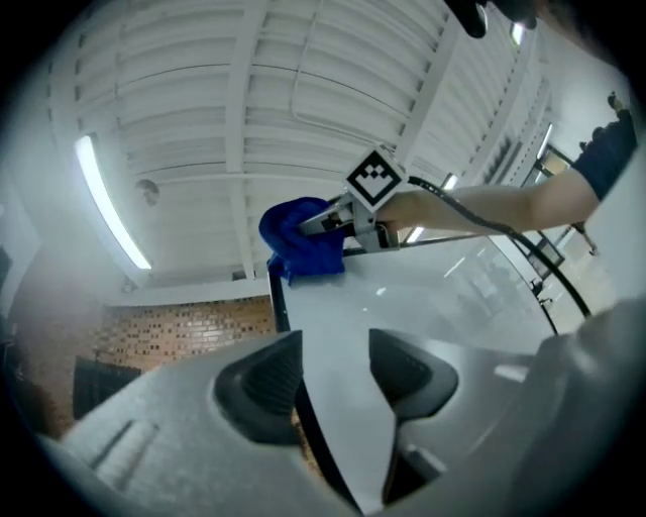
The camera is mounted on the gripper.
The camera sees the surface at (x=282, y=188) at a depth of 50.9 inches.
The depth offset of the surface at (x=328, y=180) relative to the surface at (x=332, y=212) is 45.3 inches.
Looking through the camera, the surface at (x=202, y=333) is about 46.7 inches away.
From the surface at (x=328, y=180) to the surface at (x=202, y=333) it is 78.1 inches.
Taking depth into account, the surface at (x=262, y=332) and the surface at (x=233, y=211) are 47.1 inches apart.
Relative to the camera, the surface at (x=262, y=332) sits at a depth of 54.6 inches.
The straight-line distance between the surface at (x=332, y=212) and the surface at (x=417, y=132) is 61.9 inches.
